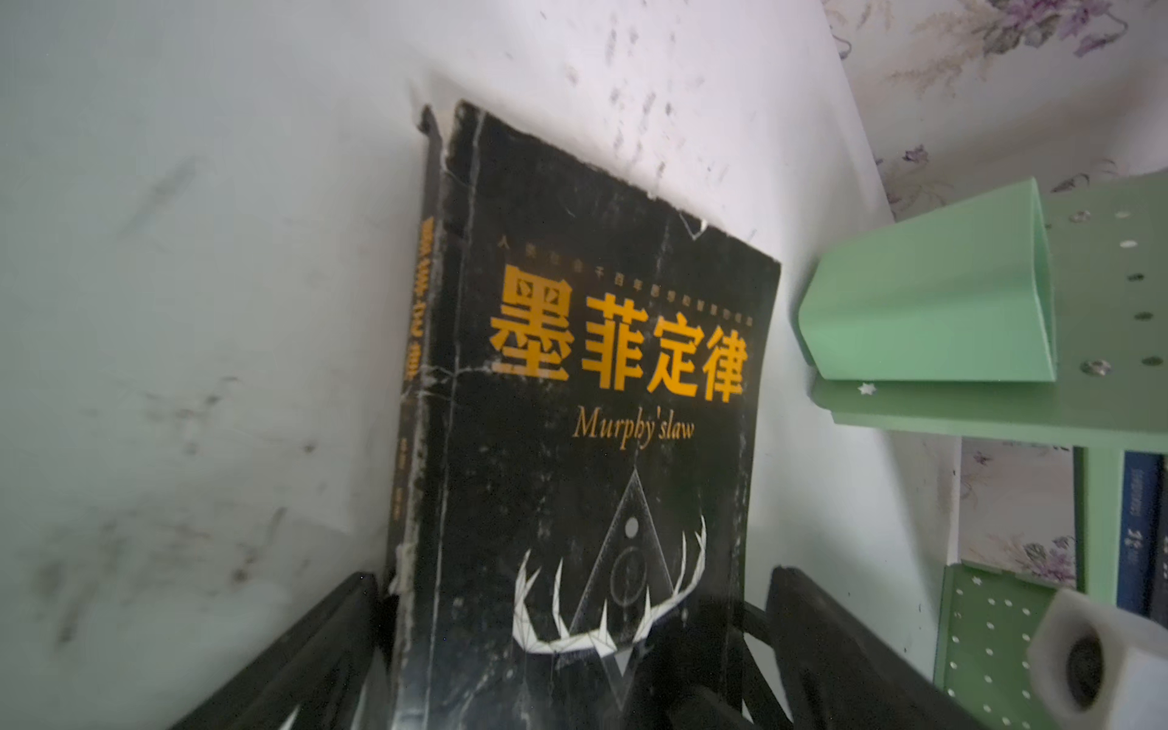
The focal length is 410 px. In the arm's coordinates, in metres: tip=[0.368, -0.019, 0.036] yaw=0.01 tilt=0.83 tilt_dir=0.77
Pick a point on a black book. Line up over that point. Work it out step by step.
Black book: pixel (590, 312)
Where the gripper would land: (529, 570)
Offset right in the image ≈ 0.018 m
Offset up in the image ≈ 0.066 m
Image right, in the arm's axes = (cos(yaw), sin(yaw)) = (cos(0.01), sin(0.01)) = (1.000, 0.010)
Image up, in the arm's axes = (-sin(yaw), cos(yaw)) = (-0.010, 1.000)
Move = offset right × image right + offset up × image up = 0.018 × (1.000, 0.010) + 0.066 × (-0.010, 1.000) = (0.017, 0.066) m
Goal = tip + move = (0.368, -0.019) + (0.017, 0.066) = (0.385, 0.047) m
Length of the move = √(0.017² + 0.066²) = 0.068 m
Lined up before moving (within 0.02 m)? 0.068 ≥ 0.02, so no
